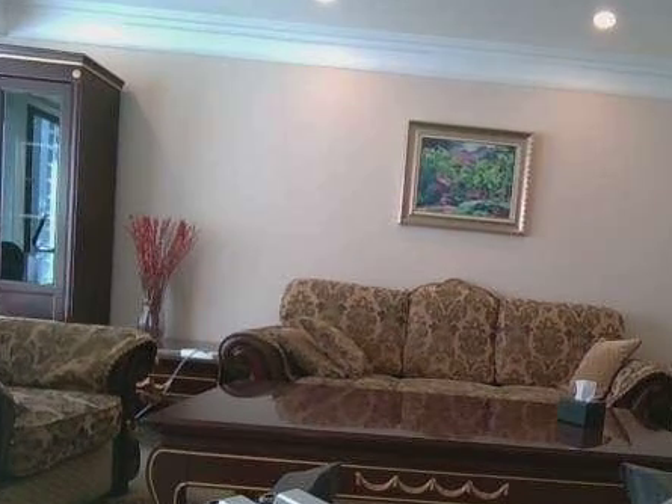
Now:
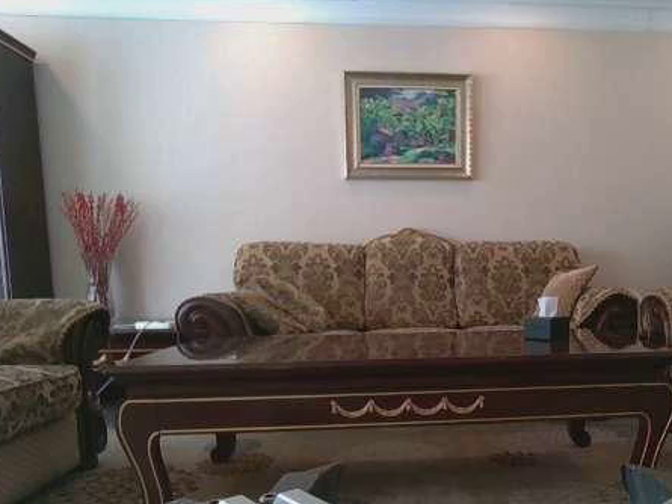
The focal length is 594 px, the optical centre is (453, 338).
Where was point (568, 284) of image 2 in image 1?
[610, 355]
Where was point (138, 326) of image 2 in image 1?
[183, 354]
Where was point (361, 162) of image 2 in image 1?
[416, 209]
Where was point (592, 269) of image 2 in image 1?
[636, 342]
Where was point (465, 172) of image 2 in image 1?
[518, 228]
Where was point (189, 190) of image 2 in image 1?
[248, 222]
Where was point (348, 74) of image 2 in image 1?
[412, 123]
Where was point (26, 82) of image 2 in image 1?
[112, 109]
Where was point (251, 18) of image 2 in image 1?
[326, 64]
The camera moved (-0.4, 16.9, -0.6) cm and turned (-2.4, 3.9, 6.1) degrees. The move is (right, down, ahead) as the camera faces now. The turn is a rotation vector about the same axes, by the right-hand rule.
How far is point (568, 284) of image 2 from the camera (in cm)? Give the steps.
In image 1: (610, 355)
Lens distortion: small
With the camera's turn undone = (610, 355) rotated by (2.4, -3.9, -6.1) degrees = (567, 316)
Shift in y = 316 - 284 = 32 px
Pixels from centre = 316 - 338 = -22 px
Depth = (focal length * move down - pixels from centre * move ahead) / shift = (594 * 16.9 - (-22) * (-0.6)) / 32 = (10038.6 - 13.2) / 32 = 10025.4 / 32 = 313.3 cm
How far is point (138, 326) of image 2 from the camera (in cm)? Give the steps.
In image 1: (183, 354)
Lens distortion: small
With the camera's turn undone = (183, 354) rotated by (2.4, -3.9, -6.1) degrees = (135, 361)
Shift in y = 361 - 326 = 35 px
Pixels from centre = 361 - 338 = 23 px
Depth = (focal length * move down - pixels from centre * move ahead) / shift = (594 * 16.9 - 23 * (-0.6)) / 35 = (10038.6 - (-13.8)) / 35 = 10052.4 / 35 = 287.2 cm
